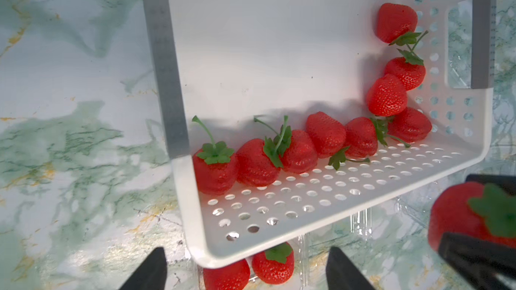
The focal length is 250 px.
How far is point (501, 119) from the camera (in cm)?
41.2
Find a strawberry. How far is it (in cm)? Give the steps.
Position in the image: (273, 263)
Edge pixels: (256, 274), (293, 258)
Apparent size = sqrt((293 - 256)^2 + (274 - 258)^2) = 40 px
Real size: about 3.8 cm
Distance from the camera = focal length * real size / apparent size = 250 * 3.8 / 40 = 23.8 cm
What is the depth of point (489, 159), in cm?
40.7
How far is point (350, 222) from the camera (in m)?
0.30
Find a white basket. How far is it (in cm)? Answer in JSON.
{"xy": [270, 5], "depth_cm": 23.1}
